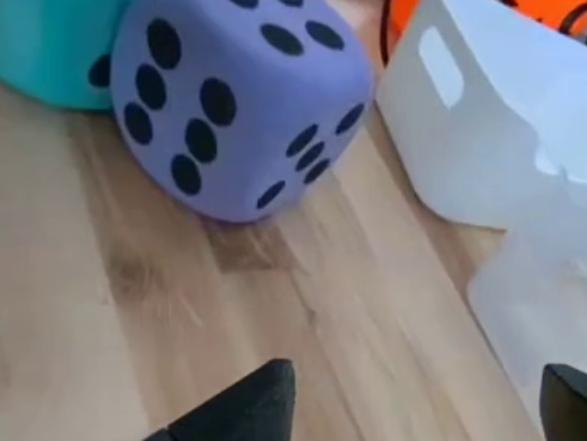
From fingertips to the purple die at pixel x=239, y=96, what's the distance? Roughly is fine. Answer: 13 centimeters.
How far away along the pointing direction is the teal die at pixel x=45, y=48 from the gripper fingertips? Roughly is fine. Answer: It's 13 centimeters.
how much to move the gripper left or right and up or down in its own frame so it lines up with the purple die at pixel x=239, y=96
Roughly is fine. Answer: The in-plane displacement from the gripper axis to the purple die at pixel x=239, y=96 amounts to 5 centimeters left and 5 centimeters up.
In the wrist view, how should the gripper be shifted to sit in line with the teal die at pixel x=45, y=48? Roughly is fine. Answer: 13 centimeters left and 7 centimeters up in the gripper's own frame.
